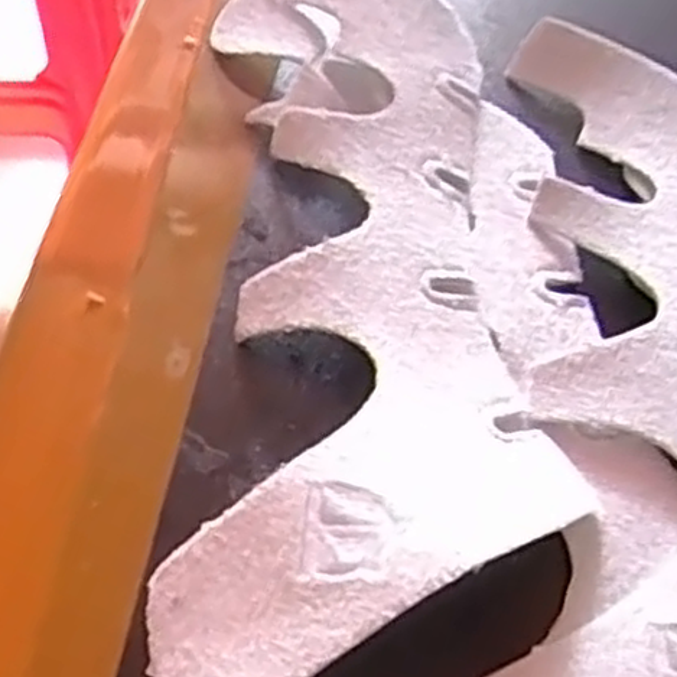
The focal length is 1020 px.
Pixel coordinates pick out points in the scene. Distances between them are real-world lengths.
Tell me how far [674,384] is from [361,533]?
0.081 meters

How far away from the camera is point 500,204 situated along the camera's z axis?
25.9 centimetres

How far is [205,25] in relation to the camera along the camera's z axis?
0.302 m

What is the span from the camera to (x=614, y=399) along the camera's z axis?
219mm

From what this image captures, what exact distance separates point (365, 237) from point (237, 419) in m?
0.053

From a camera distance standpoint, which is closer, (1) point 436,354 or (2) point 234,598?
(2) point 234,598

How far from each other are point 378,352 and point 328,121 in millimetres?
76

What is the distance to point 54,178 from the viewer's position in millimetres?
1336

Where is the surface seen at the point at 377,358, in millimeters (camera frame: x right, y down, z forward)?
(8, 4, 217)

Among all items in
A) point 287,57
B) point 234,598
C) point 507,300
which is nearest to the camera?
point 234,598

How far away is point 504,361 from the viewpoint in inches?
8.92

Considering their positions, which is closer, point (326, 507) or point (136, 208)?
point (326, 507)

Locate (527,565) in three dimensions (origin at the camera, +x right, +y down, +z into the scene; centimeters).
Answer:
(3.4, 4.1, 18.7)

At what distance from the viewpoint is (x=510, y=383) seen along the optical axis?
221 mm

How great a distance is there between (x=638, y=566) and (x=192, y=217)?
5.20 inches

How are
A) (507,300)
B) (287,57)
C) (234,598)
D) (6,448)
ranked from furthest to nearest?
(287,57)
(507,300)
(6,448)
(234,598)

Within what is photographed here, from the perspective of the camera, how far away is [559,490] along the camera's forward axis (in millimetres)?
200

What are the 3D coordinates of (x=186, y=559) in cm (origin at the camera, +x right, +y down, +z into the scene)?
(-2.8, 4.2, 18.8)

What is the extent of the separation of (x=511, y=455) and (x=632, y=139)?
4.40 inches

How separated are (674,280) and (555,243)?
2.8 centimetres

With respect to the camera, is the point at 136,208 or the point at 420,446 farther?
the point at 136,208

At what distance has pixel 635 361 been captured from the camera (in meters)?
0.224

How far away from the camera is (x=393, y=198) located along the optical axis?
0.246 metres
